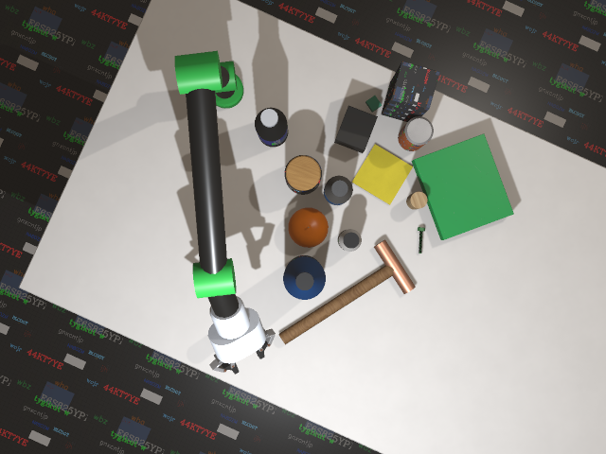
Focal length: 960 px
Give me the depth of the can at [416, 133]. No need to be exact. Write numbers in words. Answer: one hundred seventy-six centimetres
what is distance of the cylinder at [417, 200] to the camera
No need to be exact. Write numbers in words. Answer: one hundred eighty-two centimetres
Tell me how far it is between the bottle at [272, 127] and the cylinder at [417, 200]. No need to be exact. Write numbers in words. Answer: thirty-three centimetres
Is pixel [299, 180] farther from the camera than pixel [161, 409], or is it the other way around? Answer: pixel [161, 409]
the depth at the bottle at [272, 127]? No need to be exact. Write numbers in words. Answer: one hundred sixty-nine centimetres
farther from camera: pixel [292, 221] or pixel [455, 92]? Answer: pixel [455, 92]
Please verify whether the lens is less than 130 centimetres from pixel [408, 105]. (yes/no) Answer: no
Who is nearer to the camera, pixel [401, 118] or pixel [479, 105]? Answer: pixel [401, 118]
